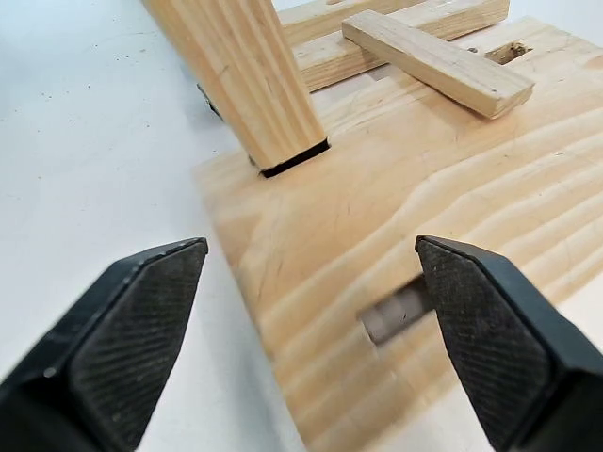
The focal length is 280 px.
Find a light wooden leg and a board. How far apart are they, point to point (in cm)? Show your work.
Light wooden leg: pixel (231, 41), depth ≈ 11.5 cm
Board: pixel (317, 239), depth ≈ 12.4 cm
Offset across the image ≈ 8.7 cm
Depth offset = 12.4 - 11.5 = 0.9 cm
Distance = sqrt(offset across the image^2 + depth offset^2) = sqrt(8.7^2 + 0.9^2) = 8.7 cm
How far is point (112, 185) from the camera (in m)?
0.184
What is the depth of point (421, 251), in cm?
9.5
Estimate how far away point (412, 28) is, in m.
0.188
